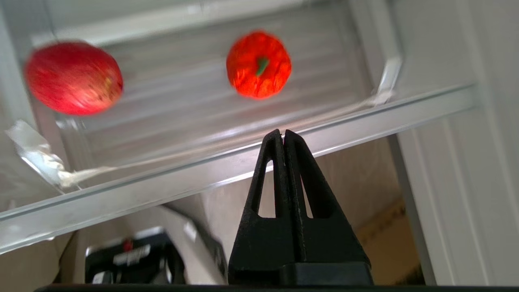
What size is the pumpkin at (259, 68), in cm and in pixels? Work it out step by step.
True size ≈ 7.2 cm
Opposite edges: (243, 36), (272, 94)
Apparent size = sqrt((272 - 243)^2 + (94 - 36)^2) = 65 px
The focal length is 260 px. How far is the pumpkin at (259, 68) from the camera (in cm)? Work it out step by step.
Distance from the camera = focal length * true size / apparent size = 260 * 7.2 / 65 = 28.8 cm
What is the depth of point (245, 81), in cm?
29.7
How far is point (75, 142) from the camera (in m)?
0.317
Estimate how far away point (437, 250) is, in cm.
37.6
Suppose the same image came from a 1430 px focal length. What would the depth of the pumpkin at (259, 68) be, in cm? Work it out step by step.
Distance from the camera = focal length * true size / apparent size = 1430 * 7.2 / 65 = 158.4 cm
